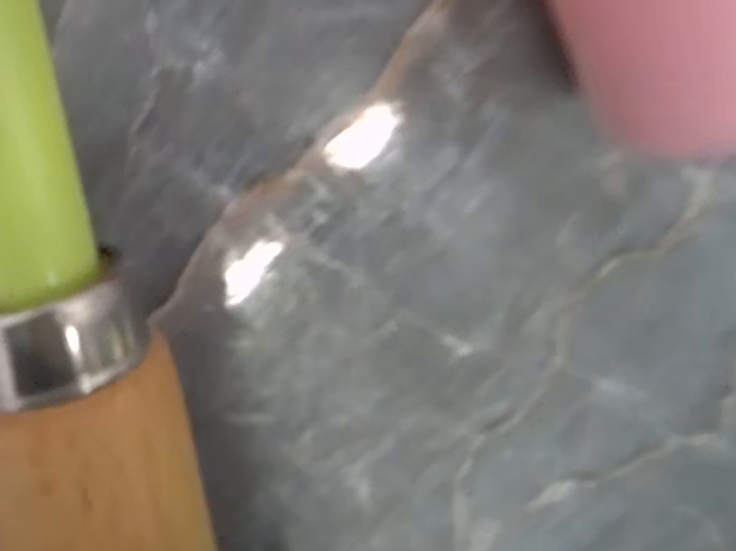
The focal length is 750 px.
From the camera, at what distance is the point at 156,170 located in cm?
7.8

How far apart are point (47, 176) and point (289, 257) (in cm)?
3.3

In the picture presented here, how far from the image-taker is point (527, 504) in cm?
11.3

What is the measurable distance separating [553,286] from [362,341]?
24 mm

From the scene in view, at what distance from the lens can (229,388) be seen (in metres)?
0.090

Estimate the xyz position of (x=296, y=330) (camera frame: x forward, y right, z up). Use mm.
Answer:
(91, -9, -6)

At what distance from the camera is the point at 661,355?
113 millimetres

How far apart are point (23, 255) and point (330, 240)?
38 mm

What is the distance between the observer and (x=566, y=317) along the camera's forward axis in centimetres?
10.5

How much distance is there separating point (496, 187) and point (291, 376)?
0.030 m

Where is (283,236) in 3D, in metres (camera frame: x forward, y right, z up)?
(0.086, -0.010, 0.004)

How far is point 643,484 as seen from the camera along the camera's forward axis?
0.119 m

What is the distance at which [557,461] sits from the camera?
11.2cm

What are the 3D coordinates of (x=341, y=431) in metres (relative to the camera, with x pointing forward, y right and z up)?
(0.098, -0.004, -0.018)

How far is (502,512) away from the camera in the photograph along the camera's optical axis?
0.112 m

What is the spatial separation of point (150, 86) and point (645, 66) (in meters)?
0.045

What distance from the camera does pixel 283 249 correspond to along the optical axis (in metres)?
0.087

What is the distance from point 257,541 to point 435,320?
0.034 meters
